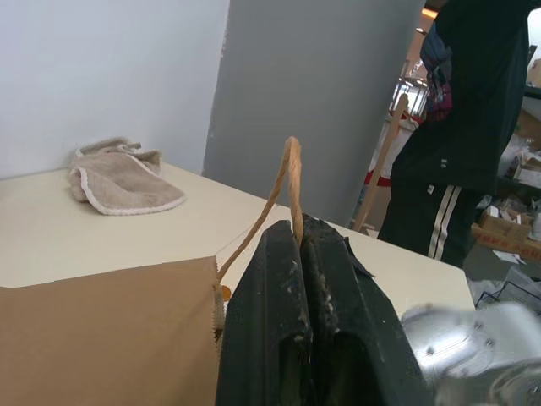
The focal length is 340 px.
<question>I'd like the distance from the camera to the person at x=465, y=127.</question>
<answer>84.1 centimeters</answer>
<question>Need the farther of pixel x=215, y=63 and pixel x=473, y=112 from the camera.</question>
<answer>pixel x=215, y=63</answer>
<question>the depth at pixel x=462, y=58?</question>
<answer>81.3 centimeters</answer>
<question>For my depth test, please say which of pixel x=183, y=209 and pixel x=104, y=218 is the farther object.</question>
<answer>pixel x=183, y=209</answer>
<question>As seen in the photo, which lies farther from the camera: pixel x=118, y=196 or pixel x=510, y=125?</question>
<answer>pixel x=510, y=125</answer>
